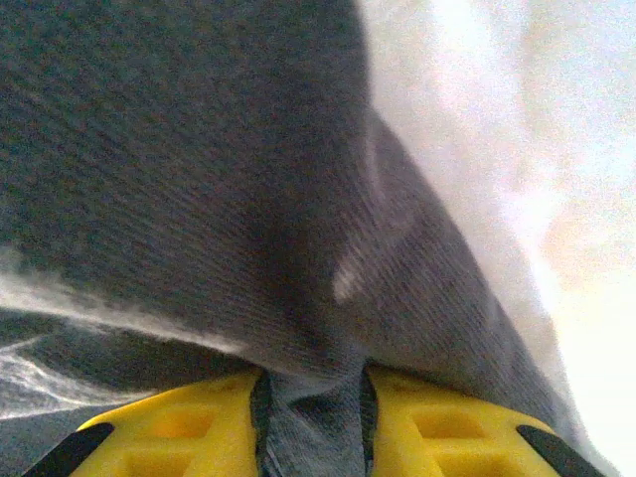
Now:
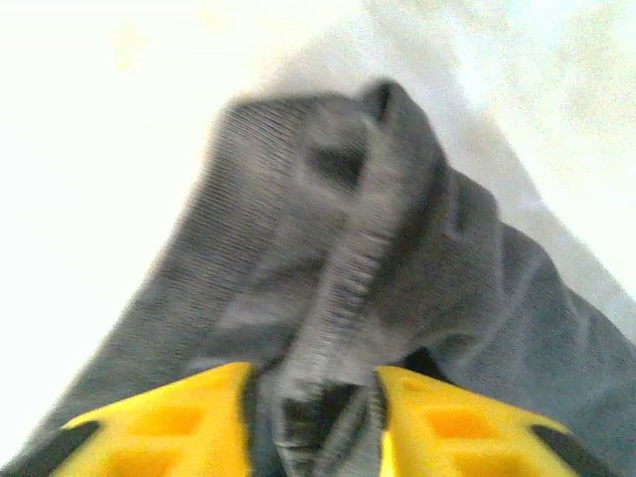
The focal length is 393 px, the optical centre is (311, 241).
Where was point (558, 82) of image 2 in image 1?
out of view
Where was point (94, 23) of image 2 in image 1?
out of view
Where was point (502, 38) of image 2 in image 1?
out of view
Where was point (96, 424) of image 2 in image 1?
on the gripper
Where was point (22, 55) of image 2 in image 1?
out of view
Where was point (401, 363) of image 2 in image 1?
on the gripper
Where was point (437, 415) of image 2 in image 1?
on the gripper
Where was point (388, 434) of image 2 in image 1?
on the gripper
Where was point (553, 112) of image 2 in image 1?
out of view
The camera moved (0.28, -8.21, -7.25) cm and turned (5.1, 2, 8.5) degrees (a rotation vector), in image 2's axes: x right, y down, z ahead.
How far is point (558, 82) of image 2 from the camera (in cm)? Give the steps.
Match in image 1: out of view, so can't triangulate
Depth ≈ 12.2 cm
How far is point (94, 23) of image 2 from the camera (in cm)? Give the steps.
Match in image 1: out of view, so can't triangulate
Depth ≈ 9.8 cm
